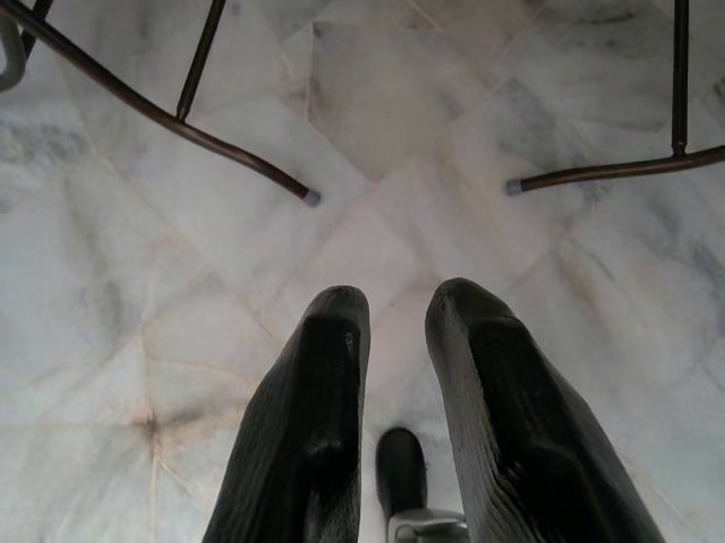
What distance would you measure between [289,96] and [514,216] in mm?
459

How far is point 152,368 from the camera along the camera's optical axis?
2.299 ft

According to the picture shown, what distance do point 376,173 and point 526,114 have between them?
1.000 ft

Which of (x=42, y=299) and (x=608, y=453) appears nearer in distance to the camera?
(x=608, y=453)

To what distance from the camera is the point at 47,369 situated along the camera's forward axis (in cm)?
70.1

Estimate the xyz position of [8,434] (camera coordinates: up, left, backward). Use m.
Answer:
(-0.242, 0.532, -0.678)

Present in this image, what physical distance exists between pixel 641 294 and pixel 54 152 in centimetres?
103.6

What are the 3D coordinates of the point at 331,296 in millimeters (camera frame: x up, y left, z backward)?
(-6, 8, -103)

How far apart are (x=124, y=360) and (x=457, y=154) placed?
0.649 meters

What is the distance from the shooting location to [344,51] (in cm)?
86.0

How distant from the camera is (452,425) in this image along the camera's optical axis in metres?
0.085

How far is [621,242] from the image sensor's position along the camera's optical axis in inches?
30.78

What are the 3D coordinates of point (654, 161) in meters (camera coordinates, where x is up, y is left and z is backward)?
(0.165, -0.427, -0.674)

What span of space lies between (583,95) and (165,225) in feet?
2.594

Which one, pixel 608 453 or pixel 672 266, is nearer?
pixel 608 453

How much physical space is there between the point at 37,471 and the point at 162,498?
0.190 metres

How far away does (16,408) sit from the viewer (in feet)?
2.253

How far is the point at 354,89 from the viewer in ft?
2.762

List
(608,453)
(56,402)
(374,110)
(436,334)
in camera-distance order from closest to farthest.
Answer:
1. (608,453)
2. (436,334)
3. (56,402)
4. (374,110)

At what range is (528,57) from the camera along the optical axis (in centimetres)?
86.6

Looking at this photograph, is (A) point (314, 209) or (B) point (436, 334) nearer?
(B) point (436, 334)

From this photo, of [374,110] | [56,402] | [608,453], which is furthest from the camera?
[374,110]

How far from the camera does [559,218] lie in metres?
0.791
